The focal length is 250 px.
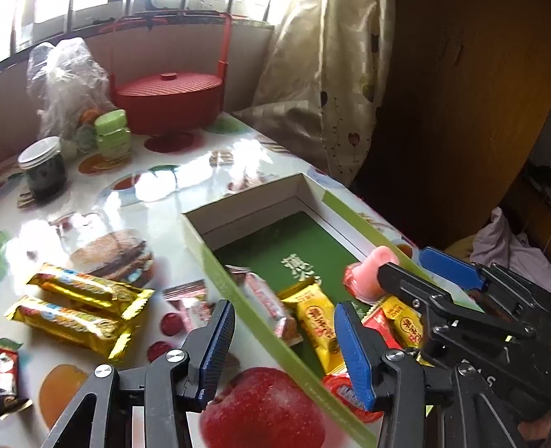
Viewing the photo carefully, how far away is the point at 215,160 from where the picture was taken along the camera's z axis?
34.4cm

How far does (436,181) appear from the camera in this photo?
2.584 feet

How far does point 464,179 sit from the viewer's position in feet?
2.334

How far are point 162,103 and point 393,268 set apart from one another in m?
0.400

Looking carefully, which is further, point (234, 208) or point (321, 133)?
point (321, 133)

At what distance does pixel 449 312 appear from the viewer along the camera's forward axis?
0.331 feet

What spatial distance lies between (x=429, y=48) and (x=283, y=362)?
37.08 inches

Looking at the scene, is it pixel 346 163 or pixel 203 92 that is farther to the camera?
pixel 346 163

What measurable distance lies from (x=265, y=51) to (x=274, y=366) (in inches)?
31.83

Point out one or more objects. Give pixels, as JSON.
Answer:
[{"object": "small red packet", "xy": [2, 374]}]

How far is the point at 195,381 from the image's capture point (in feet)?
0.218

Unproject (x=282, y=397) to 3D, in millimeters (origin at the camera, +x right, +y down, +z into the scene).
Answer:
(4, 120, 146)

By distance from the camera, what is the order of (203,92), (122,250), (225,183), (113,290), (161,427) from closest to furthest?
(161,427) → (113,290) → (122,250) → (225,183) → (203,92)

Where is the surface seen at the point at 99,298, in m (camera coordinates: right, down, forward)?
(-0.133, 0.053, 0.150)

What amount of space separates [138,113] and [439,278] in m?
0.502

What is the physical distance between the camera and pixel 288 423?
13.2cm

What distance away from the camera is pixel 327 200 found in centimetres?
27.1

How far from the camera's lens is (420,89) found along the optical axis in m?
0.673
